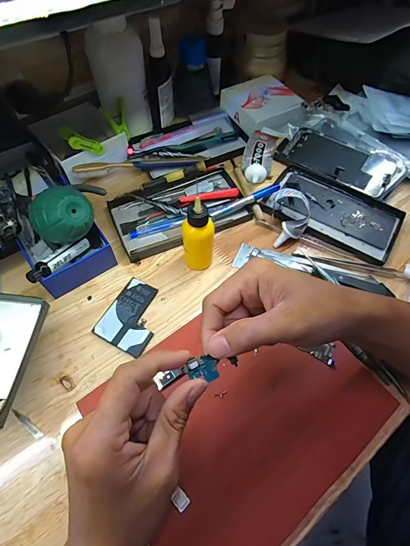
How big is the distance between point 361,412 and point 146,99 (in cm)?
47.8

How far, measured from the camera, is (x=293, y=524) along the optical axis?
265mm

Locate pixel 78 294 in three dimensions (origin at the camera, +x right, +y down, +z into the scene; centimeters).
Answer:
(-14.6, 2.4, 37.0)

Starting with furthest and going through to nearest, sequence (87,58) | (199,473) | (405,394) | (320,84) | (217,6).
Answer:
1. (320,84)
2. (217,6)
3. (87,58)
4. (405,394)
5. (199,473)

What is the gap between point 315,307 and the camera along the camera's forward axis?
0.22 m

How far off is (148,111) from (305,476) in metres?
0.50

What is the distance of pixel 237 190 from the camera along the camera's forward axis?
42.7 cm

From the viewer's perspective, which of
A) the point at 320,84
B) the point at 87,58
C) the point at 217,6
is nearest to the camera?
the point at 87,58

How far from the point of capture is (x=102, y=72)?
16.05 inches

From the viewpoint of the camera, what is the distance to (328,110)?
48.2 cm

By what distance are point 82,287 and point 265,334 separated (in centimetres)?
24.8

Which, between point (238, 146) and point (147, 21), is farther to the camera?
point (238, 146)

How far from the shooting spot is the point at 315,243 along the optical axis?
1.324 ft

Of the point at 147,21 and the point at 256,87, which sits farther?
the point at 256,87

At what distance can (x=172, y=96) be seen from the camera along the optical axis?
0.49m

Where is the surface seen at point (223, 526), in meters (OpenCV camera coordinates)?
(0.015, 0.205, 0.261)

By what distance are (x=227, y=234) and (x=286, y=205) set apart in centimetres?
9.7

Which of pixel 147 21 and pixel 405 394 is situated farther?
pixel 147 21

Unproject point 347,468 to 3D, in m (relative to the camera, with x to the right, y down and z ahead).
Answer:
(0.129, 0.178, 0.289)

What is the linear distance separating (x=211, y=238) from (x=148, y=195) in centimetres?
14.2

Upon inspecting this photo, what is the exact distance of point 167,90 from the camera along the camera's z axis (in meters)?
0.47

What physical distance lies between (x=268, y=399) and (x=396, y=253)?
254 millimetres

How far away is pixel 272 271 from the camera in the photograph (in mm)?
231
